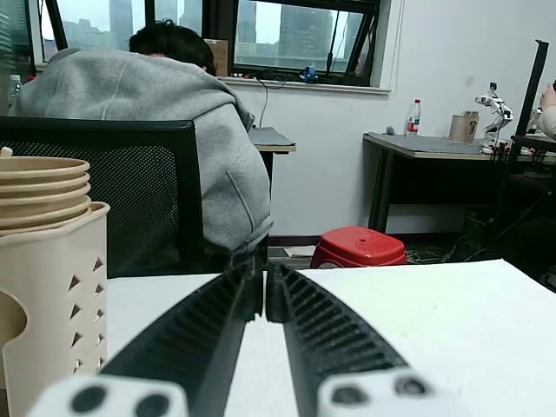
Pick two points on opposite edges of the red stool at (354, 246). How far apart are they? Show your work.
True span ≈ 23.4 cm
Edges: (317, 248), (404, 245)
Apparent span = √((404 - 317)² + (248 - 245)²) = 87 px
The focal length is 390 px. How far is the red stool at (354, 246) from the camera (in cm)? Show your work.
Depth = focal length × true span / apparent span = 390 × 23.4 / 87 = 104.9 cm
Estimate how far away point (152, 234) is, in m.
0.546
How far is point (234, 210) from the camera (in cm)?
60.6
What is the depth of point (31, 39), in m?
1.333
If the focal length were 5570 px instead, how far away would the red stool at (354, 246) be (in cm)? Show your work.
Depth = focal length × true span / apparent span = 5570 × 23.4 / 87 = 1498.1 cm
